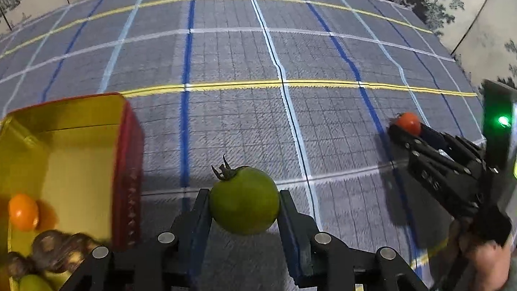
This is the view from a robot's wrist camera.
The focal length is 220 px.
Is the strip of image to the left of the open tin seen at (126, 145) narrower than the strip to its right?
yes
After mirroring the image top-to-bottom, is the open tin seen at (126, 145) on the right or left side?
left
